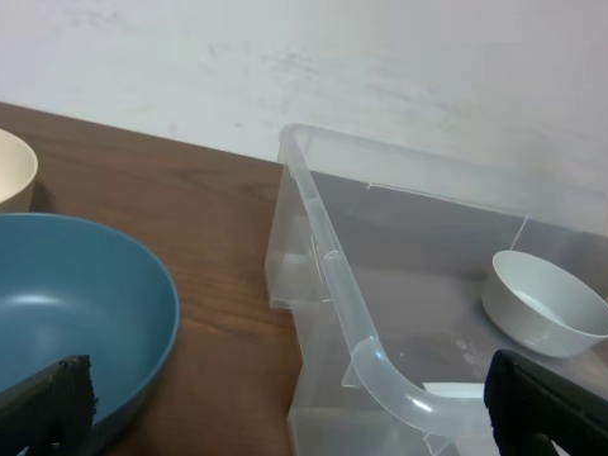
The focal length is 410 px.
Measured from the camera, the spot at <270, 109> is 55.4 centimeters away.
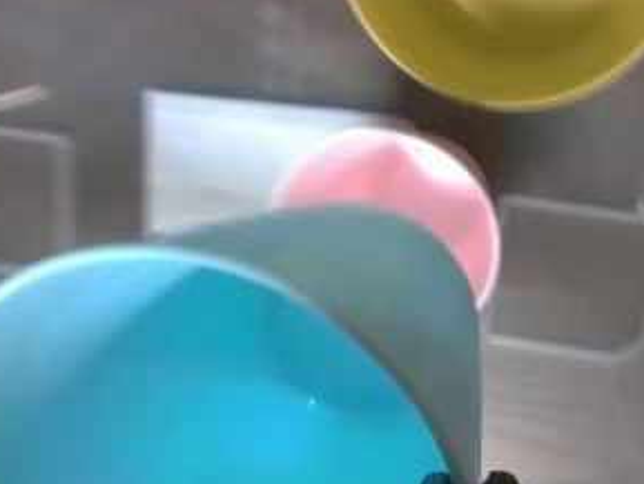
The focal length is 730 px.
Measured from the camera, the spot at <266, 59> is 32.8 centimeters away.
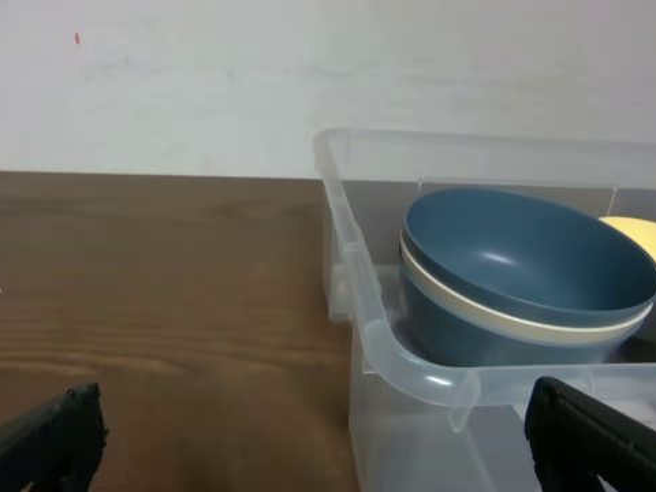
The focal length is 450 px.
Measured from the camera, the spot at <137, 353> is 32.3 centimeters away.
